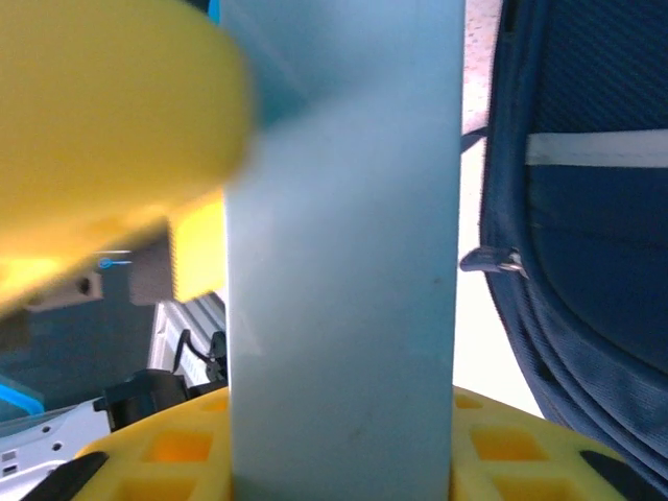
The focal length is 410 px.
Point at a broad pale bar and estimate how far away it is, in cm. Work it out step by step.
Location: (344, 271)
Edge pixels: (227, 250), (456, 250)
Size in pixels = 456 - 227 = 229 px
Real size ≈ 3.2 cm
Distance = focal length × real size / size in pixels = 410 × 3.2 / 229 = 5.7 cm
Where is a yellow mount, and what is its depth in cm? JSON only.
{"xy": [251, 444], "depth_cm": 6.1}
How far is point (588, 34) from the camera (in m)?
0.111
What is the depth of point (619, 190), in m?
0.103
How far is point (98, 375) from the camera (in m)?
0.691
